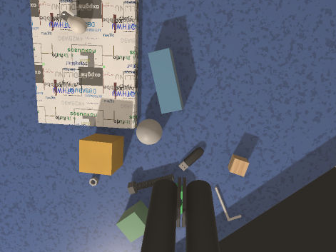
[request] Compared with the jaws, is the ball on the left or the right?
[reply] Easy: left.
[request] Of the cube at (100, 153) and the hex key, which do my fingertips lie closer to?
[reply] The cube.
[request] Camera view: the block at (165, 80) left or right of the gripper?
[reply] Left, judging by the image.
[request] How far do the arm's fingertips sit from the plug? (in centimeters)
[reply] Distance is 25.5 centimeters.
